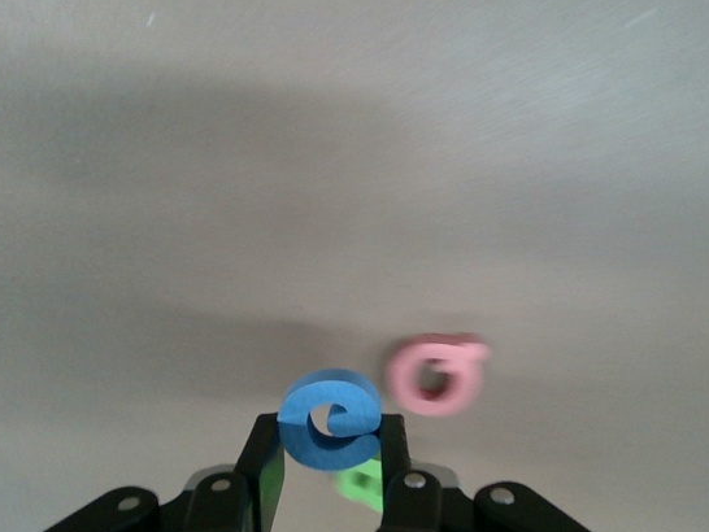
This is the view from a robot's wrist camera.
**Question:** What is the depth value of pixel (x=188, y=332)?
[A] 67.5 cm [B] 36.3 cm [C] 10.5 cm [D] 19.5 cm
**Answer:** [D]

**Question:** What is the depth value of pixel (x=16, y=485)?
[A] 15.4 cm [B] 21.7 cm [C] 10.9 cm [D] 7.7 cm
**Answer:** [B]

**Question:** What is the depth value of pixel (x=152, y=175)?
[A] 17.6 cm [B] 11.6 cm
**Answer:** [A]

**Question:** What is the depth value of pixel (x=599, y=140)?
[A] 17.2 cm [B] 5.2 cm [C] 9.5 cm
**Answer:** [A]

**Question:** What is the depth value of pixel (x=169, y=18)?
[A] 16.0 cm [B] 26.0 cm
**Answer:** [A]

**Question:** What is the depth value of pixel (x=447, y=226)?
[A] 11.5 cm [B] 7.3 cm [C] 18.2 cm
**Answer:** [C]

